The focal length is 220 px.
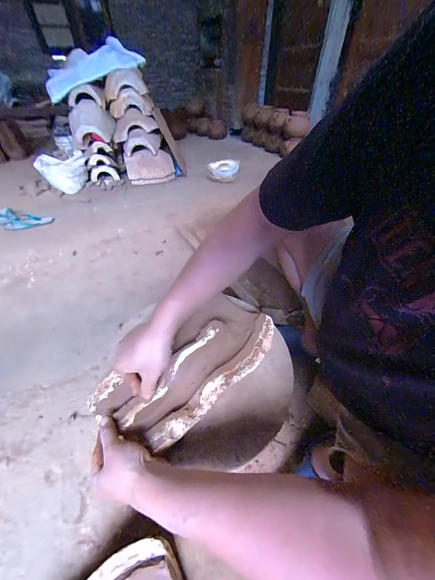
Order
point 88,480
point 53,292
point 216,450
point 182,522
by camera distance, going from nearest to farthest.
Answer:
point 182,522
point 216,450
point 88,480
point 53,292

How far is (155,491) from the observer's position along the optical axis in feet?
0.857

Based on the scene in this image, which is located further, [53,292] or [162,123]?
[162,123]

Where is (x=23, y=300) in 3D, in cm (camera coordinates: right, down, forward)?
(-90.2, 4.8, 103.3)

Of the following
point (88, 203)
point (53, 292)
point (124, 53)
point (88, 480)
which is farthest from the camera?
point (88, 203)

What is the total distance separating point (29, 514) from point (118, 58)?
2.281 m

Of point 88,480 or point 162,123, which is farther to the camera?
point 162,123

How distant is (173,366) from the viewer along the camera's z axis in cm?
41.3

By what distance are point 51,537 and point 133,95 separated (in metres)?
2.207

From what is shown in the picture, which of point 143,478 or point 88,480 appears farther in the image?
point 88,480

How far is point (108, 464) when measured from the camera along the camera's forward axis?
0.299 metres

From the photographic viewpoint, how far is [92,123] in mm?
1757

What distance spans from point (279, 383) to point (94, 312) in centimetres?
89.7

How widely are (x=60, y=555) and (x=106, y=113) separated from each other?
235.0cm

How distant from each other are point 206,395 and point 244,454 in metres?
0.109

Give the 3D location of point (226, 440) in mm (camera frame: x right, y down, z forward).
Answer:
(16, 255, 377)

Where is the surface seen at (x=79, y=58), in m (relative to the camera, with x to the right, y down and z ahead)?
(-1.041, -1.743, 1.675)

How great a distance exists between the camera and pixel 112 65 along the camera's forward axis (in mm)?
1491

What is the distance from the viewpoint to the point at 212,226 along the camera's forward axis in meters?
1.461

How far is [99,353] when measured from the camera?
81.3cm

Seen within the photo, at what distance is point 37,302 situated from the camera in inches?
40.84

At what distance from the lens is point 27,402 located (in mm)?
689

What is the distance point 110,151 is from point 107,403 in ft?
6.399
